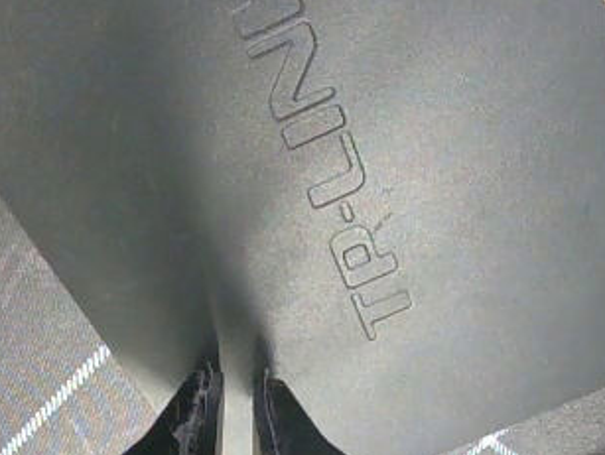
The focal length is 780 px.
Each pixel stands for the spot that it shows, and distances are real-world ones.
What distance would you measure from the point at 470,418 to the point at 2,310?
0.338 feet

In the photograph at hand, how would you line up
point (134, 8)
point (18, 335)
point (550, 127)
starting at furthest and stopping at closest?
point (18, 335)
point (550, 127)
point (134, 8)

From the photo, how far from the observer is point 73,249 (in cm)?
13.0

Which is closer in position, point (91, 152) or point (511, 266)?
point (91, 152)

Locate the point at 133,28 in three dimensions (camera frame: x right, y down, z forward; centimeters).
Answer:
(-2.5, -2.9, 11.3)

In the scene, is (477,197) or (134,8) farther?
(477,197)

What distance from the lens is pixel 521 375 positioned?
163 millimetres

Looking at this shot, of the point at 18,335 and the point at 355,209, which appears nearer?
the point at 355,209

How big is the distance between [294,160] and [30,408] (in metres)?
0.09

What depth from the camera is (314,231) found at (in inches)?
5.37

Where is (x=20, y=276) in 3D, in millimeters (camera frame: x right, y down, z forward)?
(-58, 10, 157)

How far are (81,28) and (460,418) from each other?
0.11m

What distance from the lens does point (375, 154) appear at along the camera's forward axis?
13.1 centimetres

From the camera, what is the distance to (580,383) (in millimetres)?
168

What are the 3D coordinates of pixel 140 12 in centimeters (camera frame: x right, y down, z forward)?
(-2.3, -3.0, 11.2)

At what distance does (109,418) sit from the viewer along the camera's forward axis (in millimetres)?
181

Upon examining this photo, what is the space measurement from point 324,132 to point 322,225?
0.02 meters

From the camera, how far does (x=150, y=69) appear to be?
0.12m

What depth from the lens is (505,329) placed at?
156 millimetres

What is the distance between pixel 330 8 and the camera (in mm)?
117

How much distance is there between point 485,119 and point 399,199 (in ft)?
0.06

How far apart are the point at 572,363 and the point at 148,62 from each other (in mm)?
107

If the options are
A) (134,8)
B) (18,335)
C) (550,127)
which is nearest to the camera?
(134,8)
